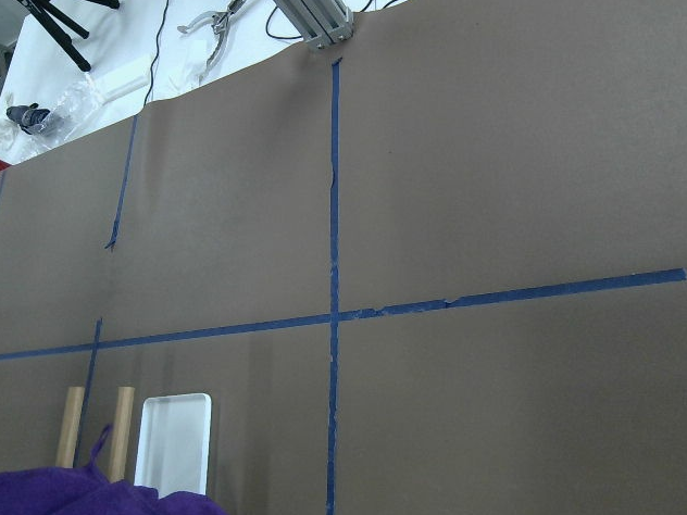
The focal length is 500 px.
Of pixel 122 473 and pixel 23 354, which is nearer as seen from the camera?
pixel 122 473

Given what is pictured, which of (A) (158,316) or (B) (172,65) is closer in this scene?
(A) (158,316)

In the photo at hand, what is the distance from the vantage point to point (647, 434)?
38.0 centimetres

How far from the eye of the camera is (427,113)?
57.1cm

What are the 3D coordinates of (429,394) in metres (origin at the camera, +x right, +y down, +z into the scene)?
(0.081, 0.129, 0.472)

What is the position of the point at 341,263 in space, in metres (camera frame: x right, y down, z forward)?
(-0.002, 0.007, 0.566)

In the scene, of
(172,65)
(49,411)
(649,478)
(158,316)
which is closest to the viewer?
(649,478)

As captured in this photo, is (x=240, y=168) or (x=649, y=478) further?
(x=240, y=168)

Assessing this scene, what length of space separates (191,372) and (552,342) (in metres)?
0.422

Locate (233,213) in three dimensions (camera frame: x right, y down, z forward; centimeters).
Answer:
(-14.8, -5.9, 67.6)

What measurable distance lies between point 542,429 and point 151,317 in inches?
20.26

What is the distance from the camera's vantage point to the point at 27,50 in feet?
4.705

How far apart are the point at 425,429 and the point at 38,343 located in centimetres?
66.1

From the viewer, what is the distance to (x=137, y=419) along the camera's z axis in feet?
2.124

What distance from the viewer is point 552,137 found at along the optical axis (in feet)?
1.605

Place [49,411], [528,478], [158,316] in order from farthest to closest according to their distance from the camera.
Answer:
[49,411], [158,316], [528,478]

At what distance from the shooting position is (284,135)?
67.4 cm

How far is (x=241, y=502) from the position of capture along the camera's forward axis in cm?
53.5

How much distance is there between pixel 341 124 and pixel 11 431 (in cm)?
68.6

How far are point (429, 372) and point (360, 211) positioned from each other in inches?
7.83

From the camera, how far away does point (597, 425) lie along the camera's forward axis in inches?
15.67

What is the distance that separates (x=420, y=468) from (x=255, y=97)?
0.540 m

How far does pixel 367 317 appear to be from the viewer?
0.529m
